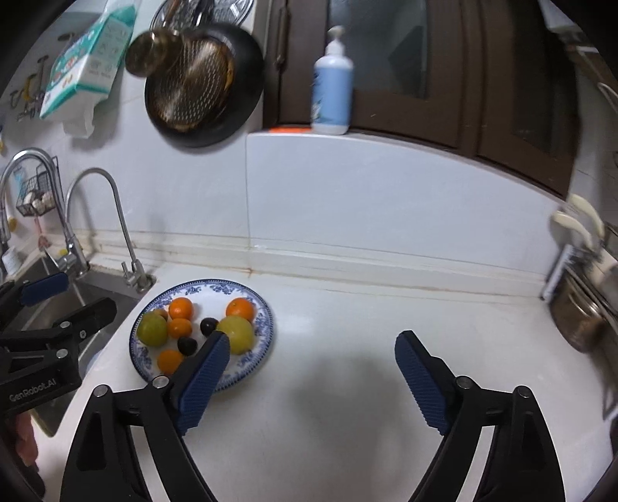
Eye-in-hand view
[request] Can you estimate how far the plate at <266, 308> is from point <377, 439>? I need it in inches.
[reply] Approximately 9.3 inches
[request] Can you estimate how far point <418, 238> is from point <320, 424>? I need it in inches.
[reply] Approximately 13.0 inches
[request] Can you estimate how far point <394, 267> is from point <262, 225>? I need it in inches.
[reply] Approximately 9.7 inches
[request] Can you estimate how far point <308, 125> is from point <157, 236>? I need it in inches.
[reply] Approximately 15.1 inches
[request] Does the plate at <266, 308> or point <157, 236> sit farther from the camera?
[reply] Point <157, 236>
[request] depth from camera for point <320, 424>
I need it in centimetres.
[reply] Approximately 21.6 centimetres
